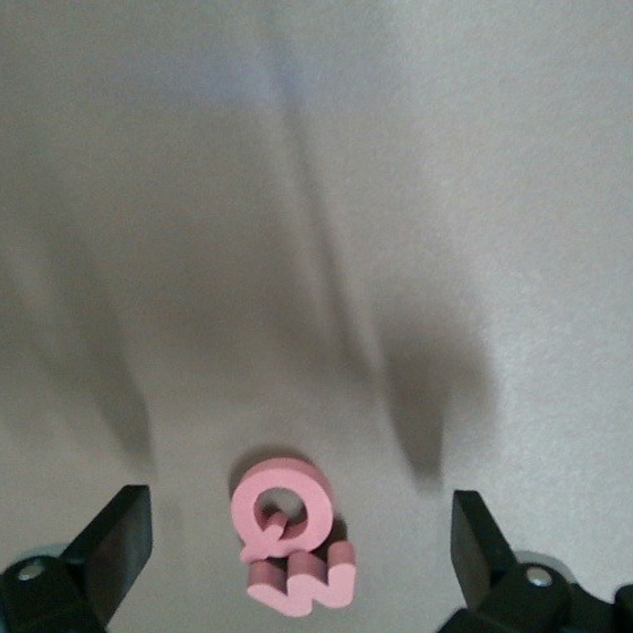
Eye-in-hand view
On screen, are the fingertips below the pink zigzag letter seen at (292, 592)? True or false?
false

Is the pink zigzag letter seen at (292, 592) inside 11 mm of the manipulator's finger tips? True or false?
false

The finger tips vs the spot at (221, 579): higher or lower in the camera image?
higher

